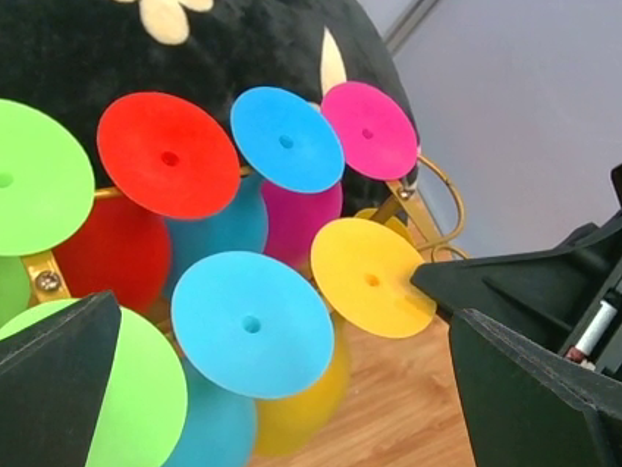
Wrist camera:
[INFO] the point at x=534, y=212 depth value: 35.5 in
[INFO] distance between the point at x=417, y=150 and the point at x=269, y=319: 7.5 in
[INFO] closest between the point at x=217, y=270 and the point at x=75, y=295: The point at x=217, y=270
[INFO] distance from camera to the point at x=269, y=319: 10.1 in
[INFO] camera range to the point at x=417, y=150: 15.6 in
